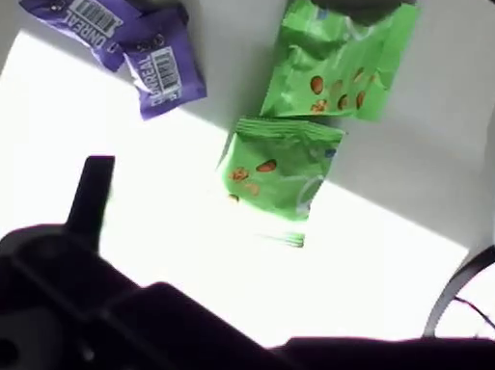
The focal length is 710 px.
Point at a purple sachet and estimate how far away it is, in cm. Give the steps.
Position in the image: (156, 48)
Edges: (131, 71), (193, 53)
Size in the image = sqrt((193 - 131)**2 + (71 - 53)**2) = 65 px
Actual size ~ 4.1 cm
Depth = focal length * actual size / size in the image = 710 * 4.1 / 65 = 44.8 cm
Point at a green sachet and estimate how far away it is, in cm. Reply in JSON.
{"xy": [337, 53], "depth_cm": 45.8}
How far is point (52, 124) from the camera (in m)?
0.460
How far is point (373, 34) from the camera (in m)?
0.471
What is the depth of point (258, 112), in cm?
49.4
